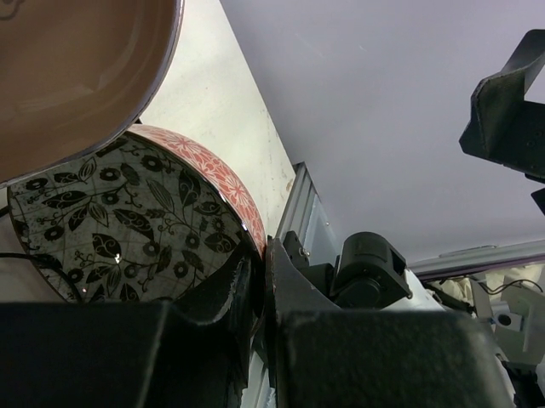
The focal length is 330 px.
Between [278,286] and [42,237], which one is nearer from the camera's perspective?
[278,286]

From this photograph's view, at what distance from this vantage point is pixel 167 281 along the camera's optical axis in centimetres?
17.4

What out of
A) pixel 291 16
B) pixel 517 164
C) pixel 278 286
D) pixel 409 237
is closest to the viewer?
pixel 278 286

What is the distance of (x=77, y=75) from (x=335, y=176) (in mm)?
587

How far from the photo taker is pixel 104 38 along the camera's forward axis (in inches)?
3.62

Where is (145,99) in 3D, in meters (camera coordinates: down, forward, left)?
(-0.029, 0.091, 0.036)

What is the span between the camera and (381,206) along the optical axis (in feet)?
2.20

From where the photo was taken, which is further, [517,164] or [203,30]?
[203,30]

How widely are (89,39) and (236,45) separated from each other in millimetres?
450

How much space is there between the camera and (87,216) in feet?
0.55

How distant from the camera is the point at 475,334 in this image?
3.3 cm

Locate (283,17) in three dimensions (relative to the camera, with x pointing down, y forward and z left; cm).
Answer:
(-29.9, 51.9, -1.0)

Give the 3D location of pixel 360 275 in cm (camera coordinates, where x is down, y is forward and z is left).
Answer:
(7.3, 35.0, -8.7)

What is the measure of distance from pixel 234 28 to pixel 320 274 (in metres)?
0.42

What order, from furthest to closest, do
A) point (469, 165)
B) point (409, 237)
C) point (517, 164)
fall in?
point (409, 237)
point (469, 165)
point (517, 164)

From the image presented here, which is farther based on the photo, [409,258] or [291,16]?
[409,258]

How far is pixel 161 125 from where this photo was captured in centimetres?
29.6

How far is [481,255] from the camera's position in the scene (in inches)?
25.62

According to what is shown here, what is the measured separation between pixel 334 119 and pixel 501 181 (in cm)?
32.0

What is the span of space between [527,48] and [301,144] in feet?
1.39

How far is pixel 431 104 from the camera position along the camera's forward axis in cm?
54.7

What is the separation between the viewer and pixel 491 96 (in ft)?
0.67

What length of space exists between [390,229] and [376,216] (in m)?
0.04
